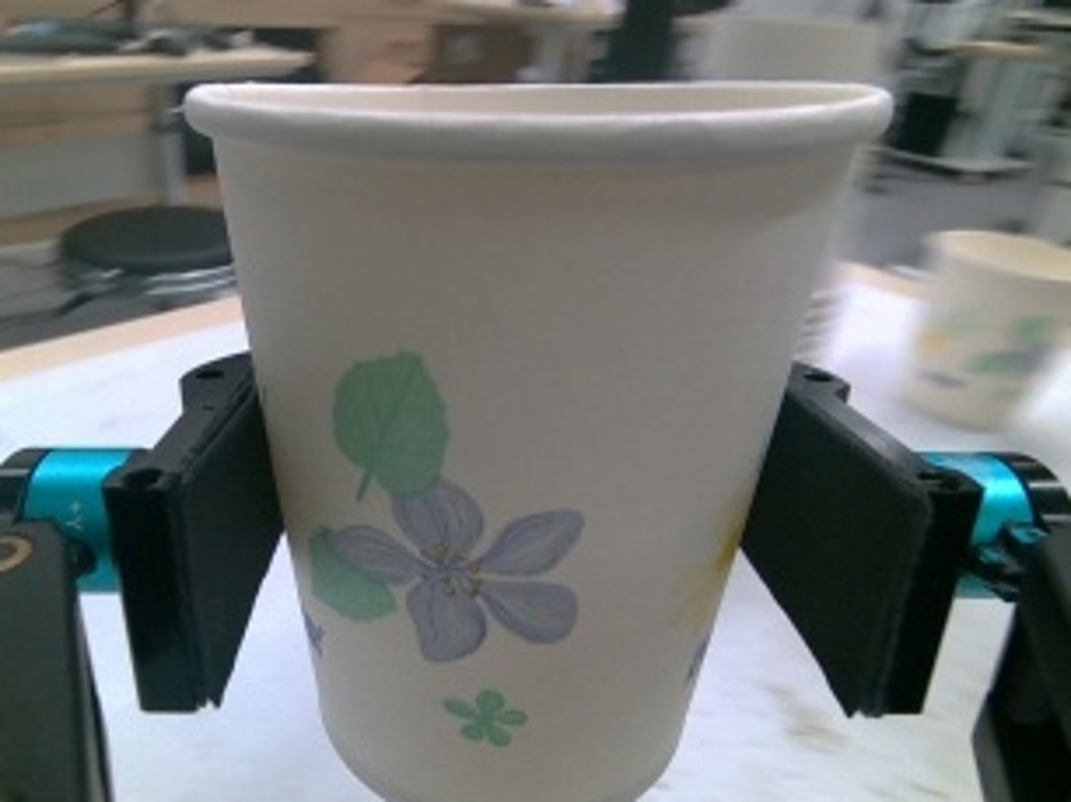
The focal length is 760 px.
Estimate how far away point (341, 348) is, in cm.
7.0
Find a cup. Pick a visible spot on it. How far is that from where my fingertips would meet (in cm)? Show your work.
Where the fingertips would meet: at (502, 449), depth ≈ 11.4 cm
Cup: at (1016, 285), depth ≈ 32.8 cm
Ahead = object depth - fingertip depth = 32.8 - 11.4 = 21.4 cm
Right of the fingertips ≈ 24.3 cm
Down from the fingertips ≈ -5.7 cm
Total distance = √(ahead² + right² + down²) = √(21.4² + 24.3² + (-5.7)²) = 32.9 cm
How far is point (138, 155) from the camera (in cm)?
184.0
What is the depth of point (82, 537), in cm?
8.0
